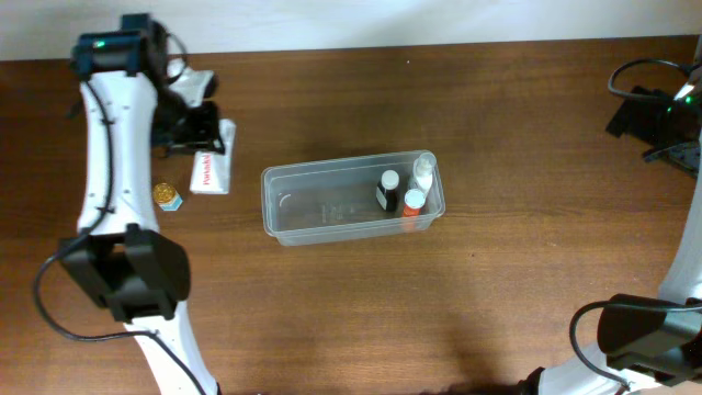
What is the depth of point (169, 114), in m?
0.663
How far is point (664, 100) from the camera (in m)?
0.622
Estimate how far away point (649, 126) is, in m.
0.622
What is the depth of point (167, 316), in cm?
55.6
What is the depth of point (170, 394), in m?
0.632
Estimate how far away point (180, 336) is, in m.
0.601
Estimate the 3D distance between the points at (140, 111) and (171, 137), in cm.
15.6
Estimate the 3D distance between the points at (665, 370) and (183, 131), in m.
0.632
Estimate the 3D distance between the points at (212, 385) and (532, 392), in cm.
44.7
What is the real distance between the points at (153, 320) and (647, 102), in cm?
65.0
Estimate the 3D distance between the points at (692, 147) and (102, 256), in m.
0.683
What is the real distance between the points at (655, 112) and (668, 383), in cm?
32.2
